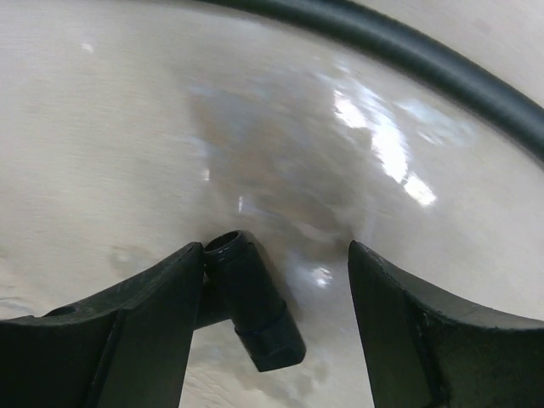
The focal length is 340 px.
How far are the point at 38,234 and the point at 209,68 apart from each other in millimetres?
113

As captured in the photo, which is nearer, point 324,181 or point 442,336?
point 442,336

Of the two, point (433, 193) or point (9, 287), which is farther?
point (9, 287)

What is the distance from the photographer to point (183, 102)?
0.135 meters

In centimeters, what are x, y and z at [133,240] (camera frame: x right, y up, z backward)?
(-6.8, -1.5, -15.6)

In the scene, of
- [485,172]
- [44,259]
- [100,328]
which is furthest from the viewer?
[44,259]

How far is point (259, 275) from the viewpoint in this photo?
0.142 metres

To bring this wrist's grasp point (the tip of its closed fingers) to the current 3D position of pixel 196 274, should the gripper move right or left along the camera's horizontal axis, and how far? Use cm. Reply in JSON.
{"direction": "left", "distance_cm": 3.2}

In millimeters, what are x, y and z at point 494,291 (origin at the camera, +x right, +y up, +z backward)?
(102, -39, -156)

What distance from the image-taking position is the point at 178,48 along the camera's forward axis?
12.9cm

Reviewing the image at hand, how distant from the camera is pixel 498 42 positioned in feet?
0.404

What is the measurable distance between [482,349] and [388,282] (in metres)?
0.044

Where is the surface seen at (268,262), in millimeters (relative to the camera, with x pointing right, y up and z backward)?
(-5, -25, -156)

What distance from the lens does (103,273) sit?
16.2 cm

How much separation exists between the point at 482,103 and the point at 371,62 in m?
0.044

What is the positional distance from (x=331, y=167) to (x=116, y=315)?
0.099 meters

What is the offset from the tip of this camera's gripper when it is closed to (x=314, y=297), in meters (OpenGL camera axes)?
(0.019, -0.025, -0.012)

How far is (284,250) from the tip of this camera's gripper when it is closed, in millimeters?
6

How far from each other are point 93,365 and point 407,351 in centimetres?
6.9

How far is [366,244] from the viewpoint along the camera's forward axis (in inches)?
5.94

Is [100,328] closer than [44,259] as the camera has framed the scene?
Yes

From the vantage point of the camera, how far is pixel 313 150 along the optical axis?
0.139m

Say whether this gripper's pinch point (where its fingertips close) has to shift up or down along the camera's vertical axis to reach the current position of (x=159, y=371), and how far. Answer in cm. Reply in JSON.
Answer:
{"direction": "down", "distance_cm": 2.8}

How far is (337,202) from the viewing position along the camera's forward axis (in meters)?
0.145

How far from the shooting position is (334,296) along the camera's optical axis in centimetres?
16.0

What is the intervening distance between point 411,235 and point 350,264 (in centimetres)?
3.1

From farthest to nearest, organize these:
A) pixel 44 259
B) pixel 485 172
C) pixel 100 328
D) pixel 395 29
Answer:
pixel 44 259 > pixel 485 172 > pixel 395 29 > pixel 100 328
